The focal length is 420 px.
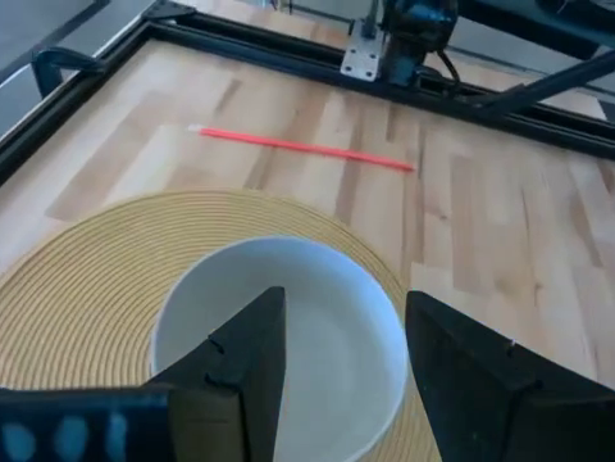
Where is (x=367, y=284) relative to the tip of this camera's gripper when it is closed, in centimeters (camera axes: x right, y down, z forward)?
(3.4, 2.1, 20.8)

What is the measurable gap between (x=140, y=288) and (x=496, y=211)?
1.290 feet

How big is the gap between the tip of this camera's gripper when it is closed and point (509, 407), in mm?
53

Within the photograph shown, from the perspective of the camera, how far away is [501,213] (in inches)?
18.96

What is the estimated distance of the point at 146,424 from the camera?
3.6cm

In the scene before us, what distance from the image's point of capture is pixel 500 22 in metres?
0.78

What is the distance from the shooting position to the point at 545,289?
41.9 centimetres

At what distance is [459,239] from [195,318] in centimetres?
28.8

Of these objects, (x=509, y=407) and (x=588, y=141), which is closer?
(x=509, y=407)

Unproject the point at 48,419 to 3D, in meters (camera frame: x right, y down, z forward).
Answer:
(-0.023, 0.016, 0.036)

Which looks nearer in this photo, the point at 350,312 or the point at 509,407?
the point at 509,407

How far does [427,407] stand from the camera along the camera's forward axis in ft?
0.30

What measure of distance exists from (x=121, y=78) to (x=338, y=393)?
461 mm

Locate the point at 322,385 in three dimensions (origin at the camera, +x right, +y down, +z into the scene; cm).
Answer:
(1.1, 11.9, 31.8)

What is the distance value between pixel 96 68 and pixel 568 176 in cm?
61.5

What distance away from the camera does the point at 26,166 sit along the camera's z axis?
416mm

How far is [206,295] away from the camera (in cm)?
31.8

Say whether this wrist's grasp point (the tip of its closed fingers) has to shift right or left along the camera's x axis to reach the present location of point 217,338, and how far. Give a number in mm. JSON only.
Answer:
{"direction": "left", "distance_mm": 28}

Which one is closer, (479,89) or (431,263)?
(431,263)

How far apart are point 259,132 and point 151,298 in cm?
24.7

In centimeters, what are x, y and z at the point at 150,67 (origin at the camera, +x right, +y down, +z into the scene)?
(-20.9, -21.7, 55.3)

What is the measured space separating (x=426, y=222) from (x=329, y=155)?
13.8 cm

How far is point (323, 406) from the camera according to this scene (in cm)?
30.7

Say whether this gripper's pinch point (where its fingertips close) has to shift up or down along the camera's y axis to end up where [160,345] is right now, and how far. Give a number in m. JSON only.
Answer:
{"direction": "down", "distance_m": 0.052}

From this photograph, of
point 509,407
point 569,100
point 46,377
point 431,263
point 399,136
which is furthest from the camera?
point 569,100

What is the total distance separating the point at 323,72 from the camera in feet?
1.93

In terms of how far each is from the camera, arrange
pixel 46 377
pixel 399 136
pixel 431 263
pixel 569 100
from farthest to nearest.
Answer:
pixel 569 100 → pixel 399 136 → pixel 431 263 → pixel 46 377
